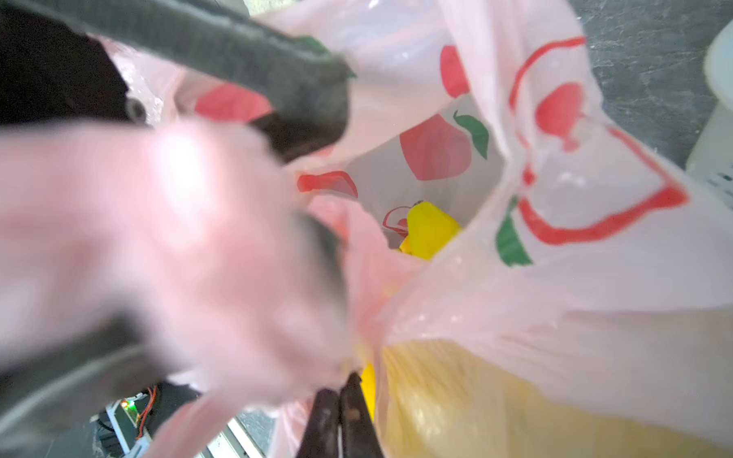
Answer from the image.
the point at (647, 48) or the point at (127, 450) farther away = The point at (127, 450)
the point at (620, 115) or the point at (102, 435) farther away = The point at (102, 435)
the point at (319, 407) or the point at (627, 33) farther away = The point at (627, 33)
